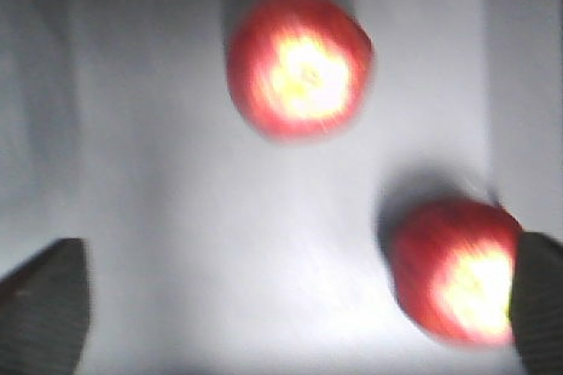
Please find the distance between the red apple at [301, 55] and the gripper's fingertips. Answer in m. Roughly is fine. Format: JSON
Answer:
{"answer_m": 0.16}
